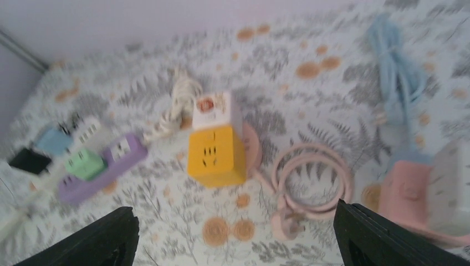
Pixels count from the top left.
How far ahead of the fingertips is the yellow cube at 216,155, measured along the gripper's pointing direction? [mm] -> 174 mm
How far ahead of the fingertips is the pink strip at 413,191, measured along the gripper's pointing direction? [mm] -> 99 mm
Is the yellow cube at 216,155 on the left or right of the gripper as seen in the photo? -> left
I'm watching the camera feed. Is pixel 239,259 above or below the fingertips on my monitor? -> below
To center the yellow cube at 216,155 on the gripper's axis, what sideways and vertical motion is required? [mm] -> left: 30 mm and down: 72 mm
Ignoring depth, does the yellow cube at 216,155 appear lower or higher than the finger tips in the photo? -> higher
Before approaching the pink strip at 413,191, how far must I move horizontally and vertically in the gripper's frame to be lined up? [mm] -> right: 152 mm and down: 63 mm
